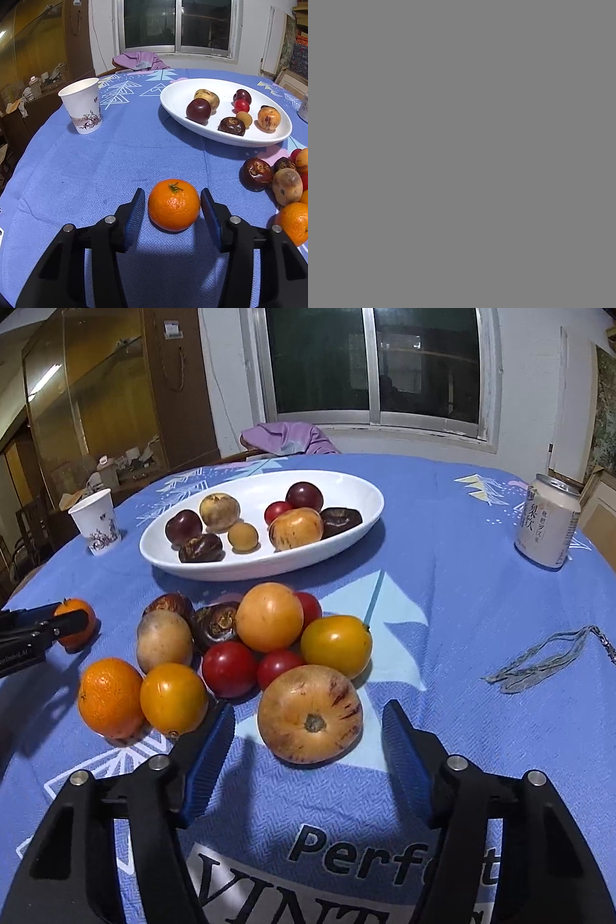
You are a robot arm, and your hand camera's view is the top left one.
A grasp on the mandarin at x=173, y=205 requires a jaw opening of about 4.0 centimetres.
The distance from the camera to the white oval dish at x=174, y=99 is 27.0 centimetres.
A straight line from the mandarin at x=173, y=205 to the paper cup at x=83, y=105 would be 19.7 centimetres long.
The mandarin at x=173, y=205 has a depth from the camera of 10.0 centimetres.
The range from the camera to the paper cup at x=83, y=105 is 18.5 centimetres.
